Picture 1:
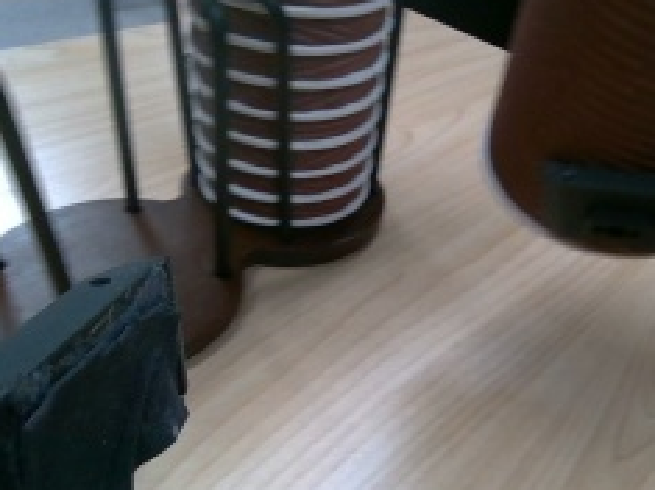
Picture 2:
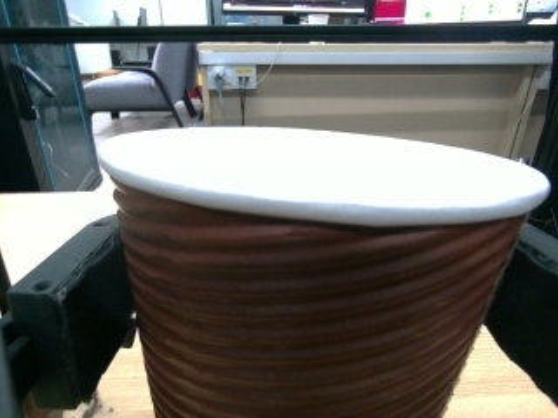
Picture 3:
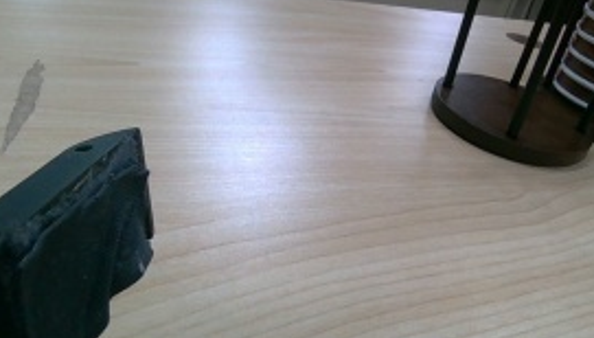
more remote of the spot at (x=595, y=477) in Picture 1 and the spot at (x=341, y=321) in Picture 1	the spot at (x=341, y=321) in Picture 1
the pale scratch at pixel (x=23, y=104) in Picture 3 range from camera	9.3 inches
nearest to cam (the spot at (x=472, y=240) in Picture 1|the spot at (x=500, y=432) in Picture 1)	the spot at (x=500, y=432) in Picture 1
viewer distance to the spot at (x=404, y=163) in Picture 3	9.9 inches
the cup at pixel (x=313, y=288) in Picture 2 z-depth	2.1 inches
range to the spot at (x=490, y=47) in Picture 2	49.9 inches
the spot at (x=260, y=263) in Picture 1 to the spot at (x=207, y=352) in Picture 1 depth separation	1.7 inches
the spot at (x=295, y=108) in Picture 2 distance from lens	54.3 inches
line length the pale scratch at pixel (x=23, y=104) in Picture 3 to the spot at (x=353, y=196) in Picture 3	6.5 inches
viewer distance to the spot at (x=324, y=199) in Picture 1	11.3 inches
